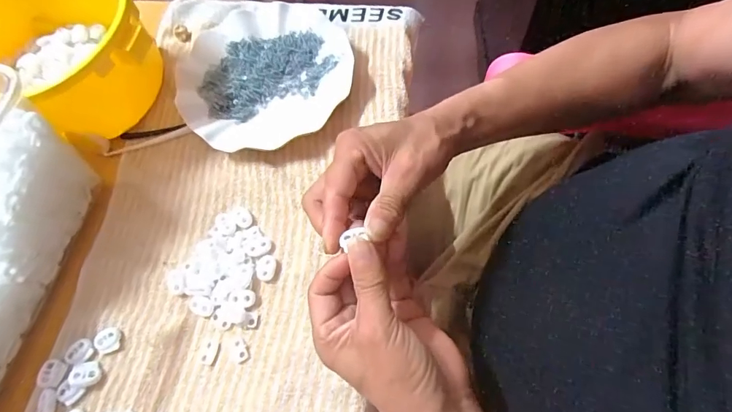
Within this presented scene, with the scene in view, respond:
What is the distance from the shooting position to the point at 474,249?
1.360 ft

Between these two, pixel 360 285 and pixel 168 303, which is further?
pixel 168 303

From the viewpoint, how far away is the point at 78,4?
44.3cm

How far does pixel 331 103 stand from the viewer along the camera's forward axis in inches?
16.28

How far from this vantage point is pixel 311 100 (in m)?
0.428

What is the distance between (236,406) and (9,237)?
0.721 ft

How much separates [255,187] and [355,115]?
12.3cm

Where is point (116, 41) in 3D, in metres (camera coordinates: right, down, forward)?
(-0.223, -0.147, 0.359)

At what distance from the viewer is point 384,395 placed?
0.254 metres

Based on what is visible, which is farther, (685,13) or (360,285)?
(685,13)

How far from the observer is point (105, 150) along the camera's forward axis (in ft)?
1.378

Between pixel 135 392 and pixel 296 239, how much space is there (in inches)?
6.94

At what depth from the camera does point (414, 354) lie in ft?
0.819

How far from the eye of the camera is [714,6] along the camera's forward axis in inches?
12.93

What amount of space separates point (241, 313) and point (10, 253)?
18.4 cm

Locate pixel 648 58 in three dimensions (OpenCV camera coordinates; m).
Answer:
(0.225, -0.118, 0.331)

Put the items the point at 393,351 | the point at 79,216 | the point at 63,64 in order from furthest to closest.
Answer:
1. the point at 63,64
2. the point at 79,216
3. the point at 393,351

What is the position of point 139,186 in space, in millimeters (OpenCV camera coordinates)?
(-227, -20, 406)

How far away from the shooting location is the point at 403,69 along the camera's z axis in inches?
17.31

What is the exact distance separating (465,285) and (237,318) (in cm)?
20.9

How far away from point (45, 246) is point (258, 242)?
181 mm

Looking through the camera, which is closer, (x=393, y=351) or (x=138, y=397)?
(x=393, y=351)

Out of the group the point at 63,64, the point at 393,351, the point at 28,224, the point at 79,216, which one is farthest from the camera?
the point at 63,64
